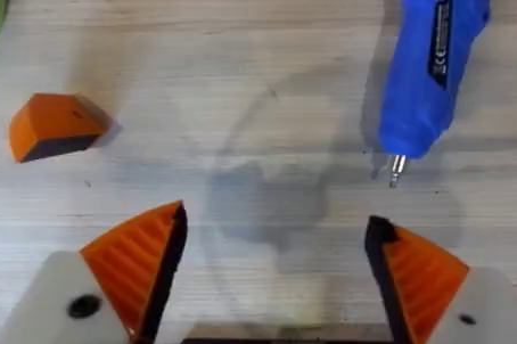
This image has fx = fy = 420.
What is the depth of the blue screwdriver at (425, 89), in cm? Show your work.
Real size ≈ 4.4 cm
Opposite edges: (387, 81), (456, 96)
Size in the image = √((456 − 387)² + (96 − 81)²) = 71 px
Distance from the camera = focal length × real size / size in the image = 420 × 4.4 / 71 = 26.0 cm
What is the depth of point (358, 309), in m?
0.337
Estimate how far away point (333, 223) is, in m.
0.323
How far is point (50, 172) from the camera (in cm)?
32.7
